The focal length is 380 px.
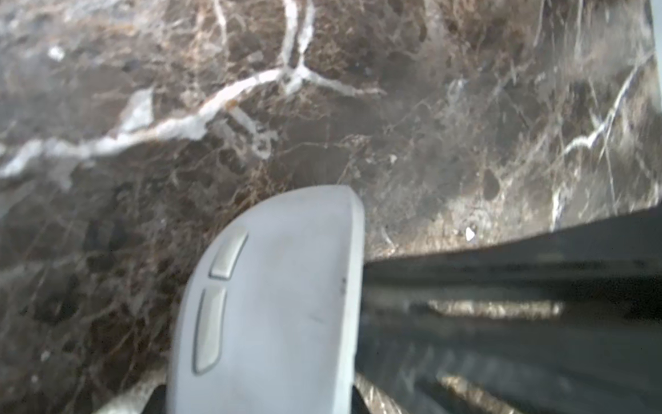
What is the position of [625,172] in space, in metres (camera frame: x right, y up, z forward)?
(0.211, 0.026, 0.333)

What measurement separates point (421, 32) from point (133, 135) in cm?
12.8

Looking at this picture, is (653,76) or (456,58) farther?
(653,76)

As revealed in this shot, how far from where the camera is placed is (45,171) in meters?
0.08

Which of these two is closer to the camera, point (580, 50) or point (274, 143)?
point (274, 143)

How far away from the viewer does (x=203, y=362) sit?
0.07 m

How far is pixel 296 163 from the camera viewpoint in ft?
0.44

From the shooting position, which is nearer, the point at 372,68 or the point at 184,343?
the point at 184,343

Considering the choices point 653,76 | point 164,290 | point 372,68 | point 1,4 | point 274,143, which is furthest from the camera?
point 653,76

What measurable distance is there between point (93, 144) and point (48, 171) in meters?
0.01

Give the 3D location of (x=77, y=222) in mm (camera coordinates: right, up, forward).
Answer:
(-65, -4, 88)

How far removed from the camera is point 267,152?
0.12 meters

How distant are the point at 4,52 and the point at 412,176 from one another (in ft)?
0.49

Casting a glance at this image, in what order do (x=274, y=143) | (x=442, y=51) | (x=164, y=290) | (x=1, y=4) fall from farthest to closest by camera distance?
(x=442, y=51) > (x=274, y=143) > (x=164, y=290) > (x=1, y=4)

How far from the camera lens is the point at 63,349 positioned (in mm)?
89

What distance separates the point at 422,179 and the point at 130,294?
127 millimetres

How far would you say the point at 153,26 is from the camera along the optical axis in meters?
0.10

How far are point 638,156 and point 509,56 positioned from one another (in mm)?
195

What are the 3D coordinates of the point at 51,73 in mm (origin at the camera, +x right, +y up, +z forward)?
(-68, 31, 81)

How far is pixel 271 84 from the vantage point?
0.406ft

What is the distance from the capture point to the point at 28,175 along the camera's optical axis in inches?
3.15

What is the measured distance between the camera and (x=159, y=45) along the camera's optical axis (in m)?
0.10

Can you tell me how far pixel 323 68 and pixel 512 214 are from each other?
0.14 m
